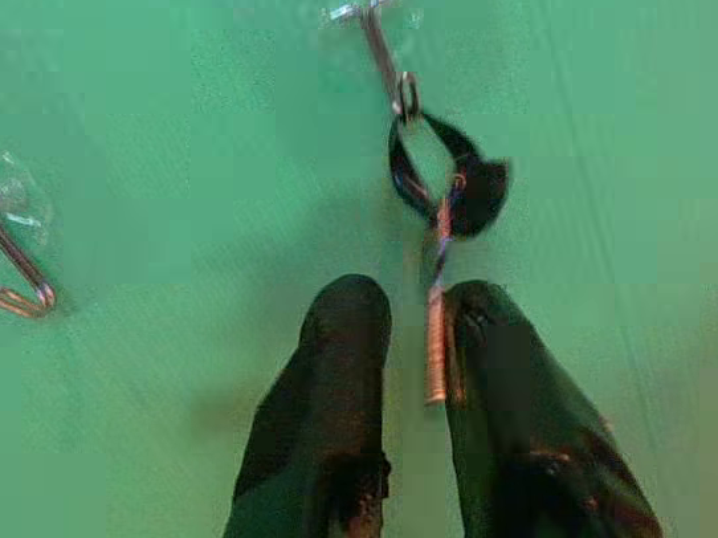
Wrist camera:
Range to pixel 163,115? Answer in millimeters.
Along the camera's viewing axis, pixel 163,115 is 107 mm out.
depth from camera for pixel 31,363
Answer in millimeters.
Along the camera's viewing axis, pixel 31,363 is 123 mm out.
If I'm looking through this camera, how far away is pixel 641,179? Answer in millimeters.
The photo places pixel 641,179 at a depth of 130 mm.
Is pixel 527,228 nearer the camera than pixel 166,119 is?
No
